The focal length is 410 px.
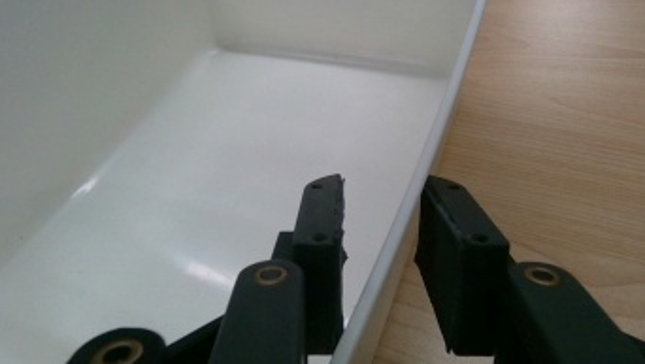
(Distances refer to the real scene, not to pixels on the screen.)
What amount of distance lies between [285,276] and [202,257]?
0.137 metres

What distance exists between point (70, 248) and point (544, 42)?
296 millimetres

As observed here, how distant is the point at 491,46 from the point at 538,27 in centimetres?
3.8

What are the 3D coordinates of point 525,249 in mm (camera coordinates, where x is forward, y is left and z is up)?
(170, -87, -29)

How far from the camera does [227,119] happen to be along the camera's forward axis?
0.832 feet

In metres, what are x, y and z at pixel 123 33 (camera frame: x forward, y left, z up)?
(0.239, 0.112, 0.084)

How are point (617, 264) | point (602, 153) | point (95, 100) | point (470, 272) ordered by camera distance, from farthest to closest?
point (95, 100) → point (602, 153) → point (617, 264) → point (470, 272)

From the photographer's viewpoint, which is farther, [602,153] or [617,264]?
[602,153]

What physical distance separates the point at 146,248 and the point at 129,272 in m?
0.014

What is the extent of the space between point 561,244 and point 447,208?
118 millimetres

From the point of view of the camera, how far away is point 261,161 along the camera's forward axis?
22.9cm

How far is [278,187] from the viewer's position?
0.705 feet

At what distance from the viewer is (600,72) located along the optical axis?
0.749 ft

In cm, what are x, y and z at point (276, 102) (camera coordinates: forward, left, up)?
(25.7, 2.8, 4.9)

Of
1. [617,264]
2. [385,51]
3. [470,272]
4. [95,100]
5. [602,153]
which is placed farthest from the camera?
[385,51]

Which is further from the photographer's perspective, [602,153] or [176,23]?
[176,23]

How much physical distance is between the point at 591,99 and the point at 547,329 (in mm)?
210

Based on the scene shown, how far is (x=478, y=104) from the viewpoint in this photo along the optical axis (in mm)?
229

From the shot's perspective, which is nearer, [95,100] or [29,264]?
[29,264]

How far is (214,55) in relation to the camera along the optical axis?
294mm

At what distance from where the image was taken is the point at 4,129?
19.8 cm

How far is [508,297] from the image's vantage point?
6.9cm

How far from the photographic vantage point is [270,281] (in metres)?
0.069
